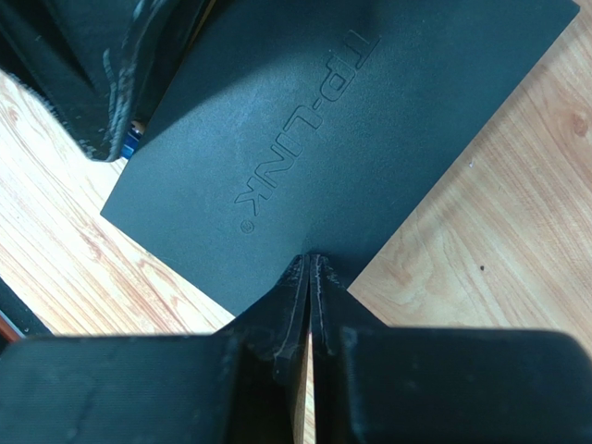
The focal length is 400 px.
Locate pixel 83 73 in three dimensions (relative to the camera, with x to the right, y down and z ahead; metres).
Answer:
(-0.063, -0.044, 0.120)

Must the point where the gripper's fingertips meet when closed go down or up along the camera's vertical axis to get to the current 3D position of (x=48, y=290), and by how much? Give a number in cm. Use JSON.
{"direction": "down", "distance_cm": 2.0}

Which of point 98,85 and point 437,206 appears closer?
point 98,85

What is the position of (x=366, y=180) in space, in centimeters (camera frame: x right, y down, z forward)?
(2.5, -1.5, 14.2)

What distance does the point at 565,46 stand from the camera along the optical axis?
0.457ft

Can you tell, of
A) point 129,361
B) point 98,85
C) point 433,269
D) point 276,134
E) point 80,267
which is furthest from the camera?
point 80,267

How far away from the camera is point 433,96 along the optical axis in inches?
5.16

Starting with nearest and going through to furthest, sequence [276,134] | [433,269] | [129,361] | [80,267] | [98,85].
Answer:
[129,361], [98,85], [276,134], [433,269], [80,267]

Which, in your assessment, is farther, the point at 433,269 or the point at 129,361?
the point at 433,269

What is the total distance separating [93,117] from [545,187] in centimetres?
16.8

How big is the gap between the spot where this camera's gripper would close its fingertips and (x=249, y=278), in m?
0.026

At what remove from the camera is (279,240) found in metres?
0.153

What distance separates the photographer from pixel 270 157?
0.479 ft

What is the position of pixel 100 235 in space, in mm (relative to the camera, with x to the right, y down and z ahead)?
(-96, 7, 199)

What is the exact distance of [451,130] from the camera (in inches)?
5.23

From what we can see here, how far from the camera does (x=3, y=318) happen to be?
0.772ft

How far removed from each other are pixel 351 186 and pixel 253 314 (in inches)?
2.69

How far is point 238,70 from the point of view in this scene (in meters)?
0.141

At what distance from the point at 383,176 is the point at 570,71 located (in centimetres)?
8.0

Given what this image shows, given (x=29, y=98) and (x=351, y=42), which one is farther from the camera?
(x=29, y=98)

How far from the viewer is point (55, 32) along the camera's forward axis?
0.367ft

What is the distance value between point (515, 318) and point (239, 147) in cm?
13.6

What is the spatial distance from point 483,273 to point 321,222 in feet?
0.246

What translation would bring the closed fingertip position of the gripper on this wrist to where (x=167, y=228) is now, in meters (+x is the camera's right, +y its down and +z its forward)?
(-0.056, -0.014, 0.012)

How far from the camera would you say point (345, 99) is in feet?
0.446

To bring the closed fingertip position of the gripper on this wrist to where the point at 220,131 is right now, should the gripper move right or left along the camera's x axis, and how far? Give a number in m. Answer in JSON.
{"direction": "left", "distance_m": 0.033}

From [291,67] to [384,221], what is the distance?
63 millimetres
